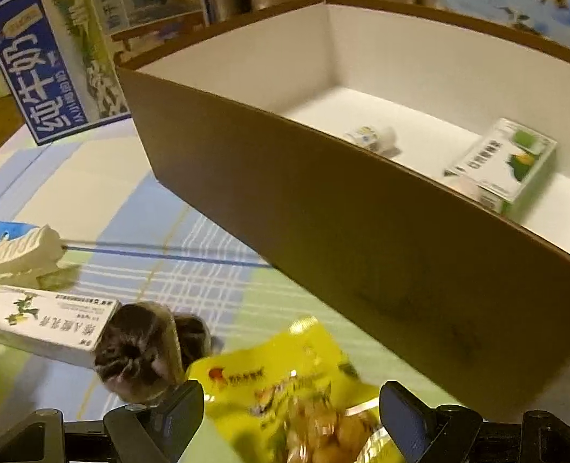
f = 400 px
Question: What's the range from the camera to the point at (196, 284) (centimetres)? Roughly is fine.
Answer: I'd say 27 centimetres.

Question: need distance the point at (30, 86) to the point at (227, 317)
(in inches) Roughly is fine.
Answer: Estimated: 17 inches.

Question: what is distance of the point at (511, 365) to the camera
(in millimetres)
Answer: Depth: 138 millimetres.

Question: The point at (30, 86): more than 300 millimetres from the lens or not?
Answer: yes

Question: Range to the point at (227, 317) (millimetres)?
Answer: Approximately 248 millimetres.

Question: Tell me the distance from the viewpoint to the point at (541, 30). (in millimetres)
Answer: Around 337 millimetres.

